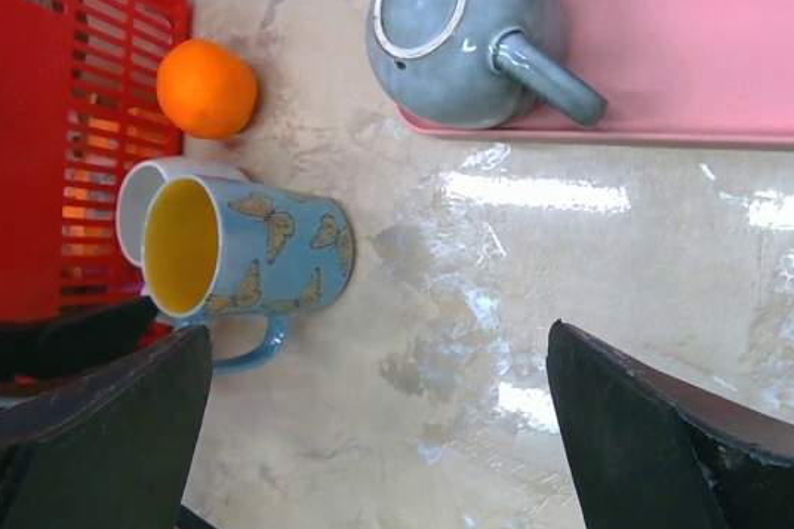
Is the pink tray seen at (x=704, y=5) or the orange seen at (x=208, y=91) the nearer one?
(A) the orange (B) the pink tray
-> B
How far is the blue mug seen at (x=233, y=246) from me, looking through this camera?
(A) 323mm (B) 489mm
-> A
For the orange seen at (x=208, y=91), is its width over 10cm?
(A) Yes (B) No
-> B
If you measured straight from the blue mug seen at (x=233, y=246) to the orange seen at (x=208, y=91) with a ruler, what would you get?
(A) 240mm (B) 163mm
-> B
